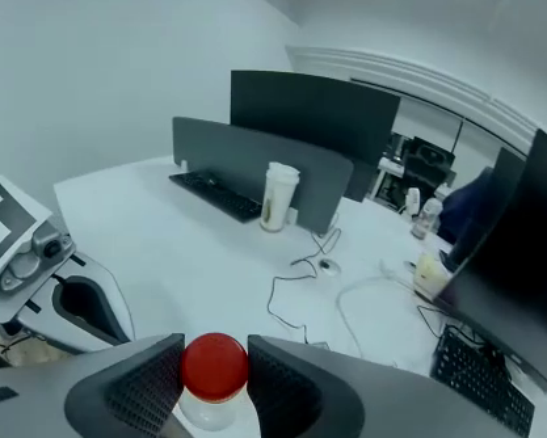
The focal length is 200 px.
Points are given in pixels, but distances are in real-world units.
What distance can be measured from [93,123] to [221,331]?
1734mm

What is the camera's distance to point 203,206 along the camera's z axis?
2.131 feet

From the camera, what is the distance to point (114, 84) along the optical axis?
1072 millimetres

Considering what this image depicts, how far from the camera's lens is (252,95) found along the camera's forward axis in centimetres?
70.9

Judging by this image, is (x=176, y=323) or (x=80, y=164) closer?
(x=176, y=323)

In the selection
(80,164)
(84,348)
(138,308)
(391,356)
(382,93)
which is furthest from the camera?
(80,164)

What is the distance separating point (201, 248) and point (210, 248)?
24 millimetres

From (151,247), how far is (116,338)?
1.193ft

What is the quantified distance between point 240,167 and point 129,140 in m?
1.343

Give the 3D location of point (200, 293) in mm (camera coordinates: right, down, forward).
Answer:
(-145, 151, 365)

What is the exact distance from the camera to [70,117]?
0.883m

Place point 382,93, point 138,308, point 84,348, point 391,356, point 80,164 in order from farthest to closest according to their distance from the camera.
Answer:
point 80,164 → point 382,93 → point 391,356 → point 138,308 → point 84,348

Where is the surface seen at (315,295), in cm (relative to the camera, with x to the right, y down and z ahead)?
(10.1, 17.2, 44.2)

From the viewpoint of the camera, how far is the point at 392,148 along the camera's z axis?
2.968 metres

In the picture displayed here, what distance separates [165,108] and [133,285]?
178.1cm

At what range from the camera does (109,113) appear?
3.697 feet

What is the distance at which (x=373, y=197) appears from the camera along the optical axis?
2.807m

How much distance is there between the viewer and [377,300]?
0.473m

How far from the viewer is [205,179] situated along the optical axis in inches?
30.85

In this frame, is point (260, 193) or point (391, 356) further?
point (260, 193)

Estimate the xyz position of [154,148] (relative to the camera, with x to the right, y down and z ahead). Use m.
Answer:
(-1.061, -0.684, 1.575)

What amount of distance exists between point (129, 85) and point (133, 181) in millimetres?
1157

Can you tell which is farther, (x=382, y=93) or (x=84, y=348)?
(x=382, y=93)
